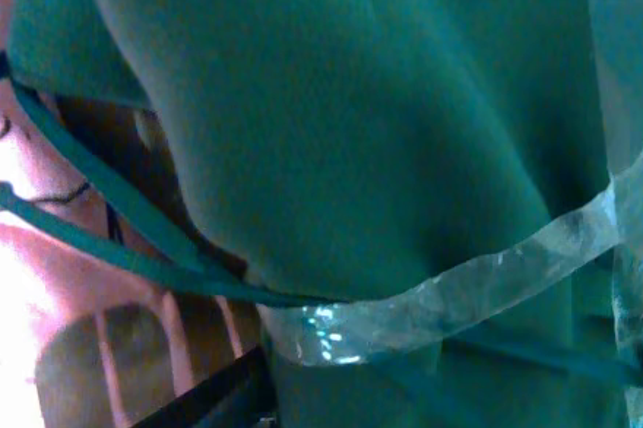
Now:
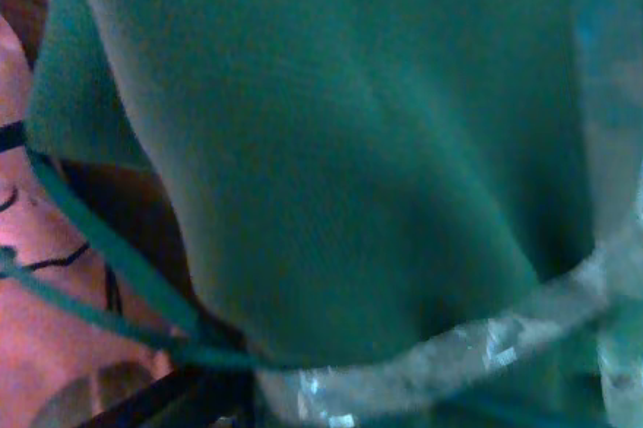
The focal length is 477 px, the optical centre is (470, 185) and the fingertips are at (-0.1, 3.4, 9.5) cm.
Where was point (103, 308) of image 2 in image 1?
[104, 238]
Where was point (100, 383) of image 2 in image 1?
[107, 321]
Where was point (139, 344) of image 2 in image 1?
[146, 285]
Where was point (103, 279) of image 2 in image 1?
[104, 215]
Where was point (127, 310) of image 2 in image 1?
[128, 243]
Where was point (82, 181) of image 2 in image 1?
[74, 120]
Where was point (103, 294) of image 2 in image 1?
[104, 228]
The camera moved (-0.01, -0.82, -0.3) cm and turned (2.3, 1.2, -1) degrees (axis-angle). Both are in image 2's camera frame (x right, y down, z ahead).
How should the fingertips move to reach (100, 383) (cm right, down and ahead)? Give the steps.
Same point in image 1: (107, 321)
Lens distortion: small
Without the rotation = (107, 321) rotated by (-2.3, -1.2, 1) degrees = (84, 338)
Shift in y = 338 - 383 = -45 px
Pixels from centre = 338 - 185 = 153 px
Depth = (focal length * move down - pixels from centre * move ahead) / shift = (477 * (-0.82) - 153 * (-0.3)) / (-45) = (-391.14 - (-45.9)) / (-45) = -345.24 / (-45) = 7.7 cm
Right of the camera: about -6.1 cm
Down from the camera: about 3.2 cm
Offset = (right, down, depth) - fingertips = (-6.1, 3.2, 7.7) - (-0.1, 3.4, 9.5) = (-6.0, -0.2, -1.8) cm
Between the fingers? no
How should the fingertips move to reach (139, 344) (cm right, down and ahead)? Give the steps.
Same point in image 1: (146, 285)
Lens distortion: small
Without the rotation = (146, 285) rotated by (-2.3, -1.2, 1) degrees = (126, 301)
Shift in y = 301 - 344 = -43 px
Pixels from centre = 301 - 185 = 116 px
Depth = (focal length * move down - pixels from centre * move ahead) / shift = (477 * (-0.82) - 116 * (-0.3)) / (-43) = (-391.14 - (-34.8)) / (-43) = -356.34 / (-43) = 8.3 cm
Right of the camera = (x - centre x) * depth / focal length = (139 - 470) * 8.3 / 477 = -5.8 cm
Down from the camera = (y - centre y) * depth / focal length = (344 - 185) * 8.3 / 477 = 2.8 cm
Offset = (right, down, depth) - fingertips = (-5.8, 2.8, 8.3) - (-0.1, 3.4, 9.5) = (-5.7, -0.6, -1.2) cm
Between the fingers? no
